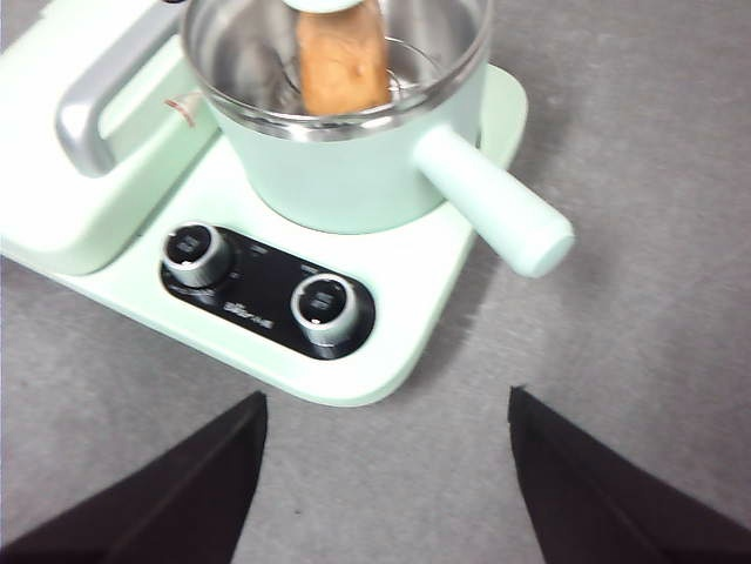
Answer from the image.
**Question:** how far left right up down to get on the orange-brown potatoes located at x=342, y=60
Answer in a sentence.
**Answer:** It needs 0.9 inches to the left and 3.1 inches up.

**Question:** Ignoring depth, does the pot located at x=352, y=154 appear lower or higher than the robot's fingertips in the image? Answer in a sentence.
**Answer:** In the image, the pot located at x=352, y=154 appears higher than the robot's fingertips.

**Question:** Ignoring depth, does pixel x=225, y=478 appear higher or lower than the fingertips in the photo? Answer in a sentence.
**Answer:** In the photo, pixel x=225, y=478 appears lower than the fingertips.

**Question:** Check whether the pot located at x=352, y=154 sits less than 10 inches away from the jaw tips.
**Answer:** Yes.

